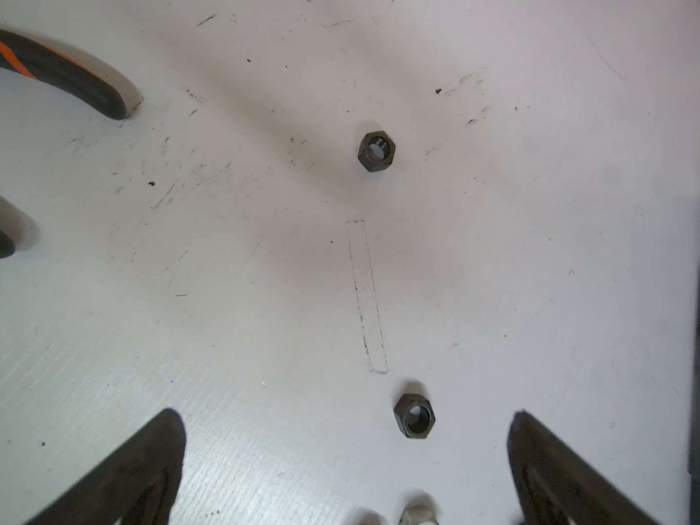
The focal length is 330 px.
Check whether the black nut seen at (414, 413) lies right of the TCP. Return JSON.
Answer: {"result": true}
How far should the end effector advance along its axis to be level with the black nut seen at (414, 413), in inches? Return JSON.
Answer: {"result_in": 2.9}
